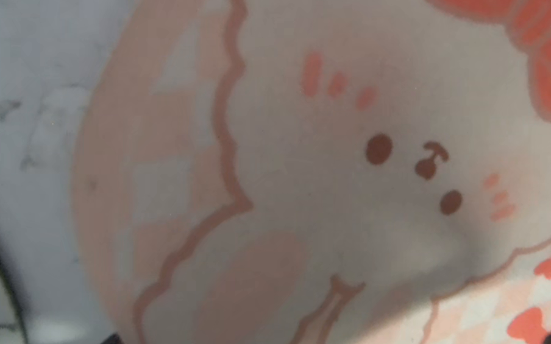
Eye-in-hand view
distance camera to the surface at (46, 76) (inches):
2.9
the surface at (144, 307) depth (inches):
3.7
the surface at (373, 296) compared to the surface at (181, 133), nearer:
surface at (181, 133)
foreground pick, the surface at (213, 115) vs the surface at (209, 325):
surface at (213, 115)
the surface at (369, 124) depth (inches):
3.1
